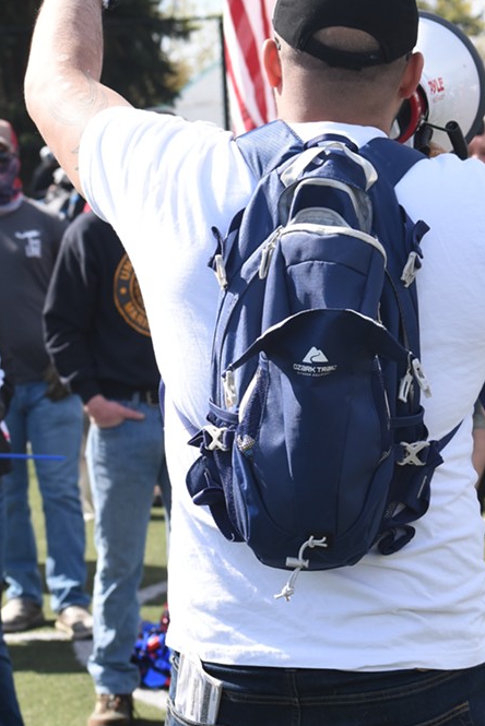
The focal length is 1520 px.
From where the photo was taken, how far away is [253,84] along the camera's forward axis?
9092 millimetres

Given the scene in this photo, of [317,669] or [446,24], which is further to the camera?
[446,24]

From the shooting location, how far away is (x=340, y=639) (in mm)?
2124

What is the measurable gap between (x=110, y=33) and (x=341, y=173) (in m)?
22.7

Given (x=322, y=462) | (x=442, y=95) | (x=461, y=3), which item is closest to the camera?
(x=322, y=462)

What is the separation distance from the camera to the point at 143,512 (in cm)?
583

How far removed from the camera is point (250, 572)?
2.17 metres

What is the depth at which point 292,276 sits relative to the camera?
6.61 feet

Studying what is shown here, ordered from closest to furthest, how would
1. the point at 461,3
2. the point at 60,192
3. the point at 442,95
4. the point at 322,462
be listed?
1. the point at 322,462
2. the point at 442,95
3. the point at 60,192
4. the point at 461,3

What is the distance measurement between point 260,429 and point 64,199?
26.9 feet

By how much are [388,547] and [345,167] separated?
53 cm

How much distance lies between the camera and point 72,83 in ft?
7.94

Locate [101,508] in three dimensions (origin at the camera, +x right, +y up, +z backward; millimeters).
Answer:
(-541, -555, -5827)

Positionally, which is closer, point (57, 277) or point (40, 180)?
point (57, 277)

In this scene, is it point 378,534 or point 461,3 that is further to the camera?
point 461,3

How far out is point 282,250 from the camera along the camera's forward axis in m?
2.03

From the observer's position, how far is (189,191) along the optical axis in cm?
219

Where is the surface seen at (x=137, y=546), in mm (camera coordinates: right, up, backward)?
(-400, -696, -5788)

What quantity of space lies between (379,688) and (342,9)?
0.96 metres

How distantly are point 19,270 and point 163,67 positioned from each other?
18.1 meters

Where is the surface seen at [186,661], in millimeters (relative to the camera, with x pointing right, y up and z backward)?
(-82, -437, -2243)

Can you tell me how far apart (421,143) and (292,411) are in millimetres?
1026

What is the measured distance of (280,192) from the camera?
82.0 inches
